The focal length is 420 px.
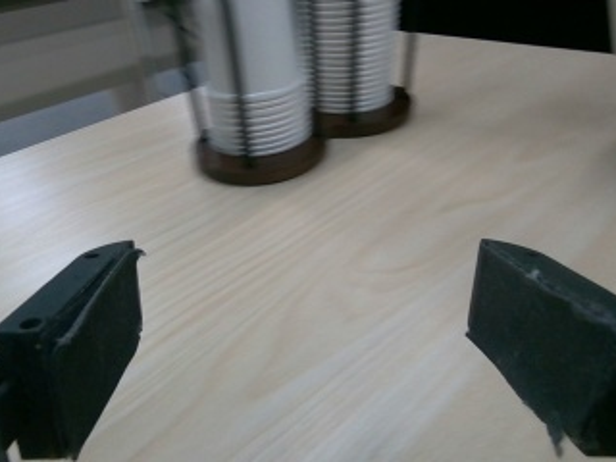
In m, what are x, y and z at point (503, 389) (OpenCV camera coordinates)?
(0.072, 0.059, 0.161)

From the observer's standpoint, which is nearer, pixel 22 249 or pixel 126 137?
pixel 22 249

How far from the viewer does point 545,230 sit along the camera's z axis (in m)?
0.237

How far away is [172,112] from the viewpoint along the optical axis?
41.8cm

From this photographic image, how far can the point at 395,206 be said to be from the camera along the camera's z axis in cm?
26.0

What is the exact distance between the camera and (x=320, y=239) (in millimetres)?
238

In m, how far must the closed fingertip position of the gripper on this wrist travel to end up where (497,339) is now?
0.048

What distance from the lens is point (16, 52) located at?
129.5 cm

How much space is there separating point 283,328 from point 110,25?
1.598 metres

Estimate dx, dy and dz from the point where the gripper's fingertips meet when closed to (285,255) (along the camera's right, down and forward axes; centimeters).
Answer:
(-1.3, 0.6, 11.3)

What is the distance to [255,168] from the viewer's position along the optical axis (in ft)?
0.931

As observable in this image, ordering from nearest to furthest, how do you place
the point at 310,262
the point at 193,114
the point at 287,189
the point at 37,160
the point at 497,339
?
the point at 497,339
the point at 310,262
the point at 287,189
the point at 37,160
the point at 193,114

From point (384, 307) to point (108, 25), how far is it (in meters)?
1.607

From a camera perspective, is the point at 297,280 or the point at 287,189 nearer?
the point at 297,280

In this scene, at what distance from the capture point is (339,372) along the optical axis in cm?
16.8

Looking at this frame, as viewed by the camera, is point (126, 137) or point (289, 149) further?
point (126, 137)

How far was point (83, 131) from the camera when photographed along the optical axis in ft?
1.284

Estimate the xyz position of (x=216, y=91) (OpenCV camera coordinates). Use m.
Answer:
(-0.062, -0.095, 0.279)

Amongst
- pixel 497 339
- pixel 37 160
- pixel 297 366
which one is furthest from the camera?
pixel 37 160

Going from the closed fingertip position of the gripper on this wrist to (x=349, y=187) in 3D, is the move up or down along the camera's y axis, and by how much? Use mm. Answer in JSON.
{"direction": "up", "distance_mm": 36}

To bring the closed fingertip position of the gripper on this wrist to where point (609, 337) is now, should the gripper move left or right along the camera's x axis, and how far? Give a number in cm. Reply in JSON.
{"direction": "right", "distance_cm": 4.5}

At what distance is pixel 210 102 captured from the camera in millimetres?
287

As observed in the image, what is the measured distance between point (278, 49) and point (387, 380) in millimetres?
208

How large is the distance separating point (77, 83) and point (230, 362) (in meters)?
1.617

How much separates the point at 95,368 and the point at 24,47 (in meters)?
1.653

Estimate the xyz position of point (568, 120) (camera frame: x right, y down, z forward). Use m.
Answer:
(0.206, -0.088, 0.348)

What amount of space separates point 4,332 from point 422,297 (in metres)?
0.173
